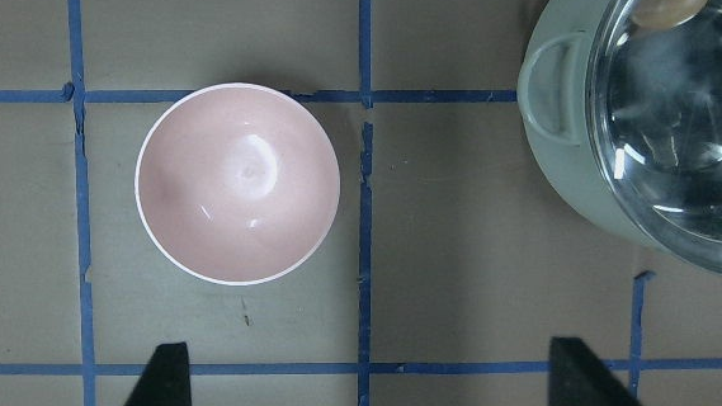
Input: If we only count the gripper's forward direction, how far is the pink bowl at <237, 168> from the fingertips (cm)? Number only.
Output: 32.9
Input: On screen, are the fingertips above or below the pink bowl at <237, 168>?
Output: below
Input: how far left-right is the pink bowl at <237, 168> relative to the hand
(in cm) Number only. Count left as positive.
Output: 8.0
